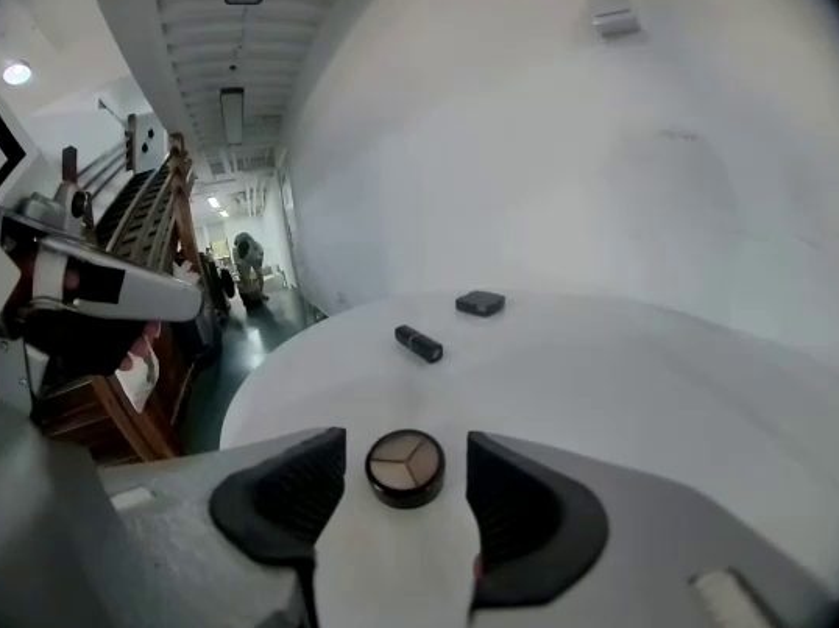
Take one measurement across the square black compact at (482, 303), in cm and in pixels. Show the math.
Real size: about 8.0 cm
Edge pixels: (456, 303), (504, 303)
Size in pixels = 504 - 456 = 48 px
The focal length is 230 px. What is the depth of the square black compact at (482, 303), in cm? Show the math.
Distance = focal length * real size / size in pixels = 230 * 8.0 / 48 = 38.3 cm
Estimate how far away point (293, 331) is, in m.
2.313
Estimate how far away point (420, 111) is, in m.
0.647
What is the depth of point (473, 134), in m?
0.537
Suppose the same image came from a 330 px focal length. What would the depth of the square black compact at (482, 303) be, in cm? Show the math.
Distance = focal length * real size / size in pixels = 330 * 8.0 / 48 = 55.0 cm
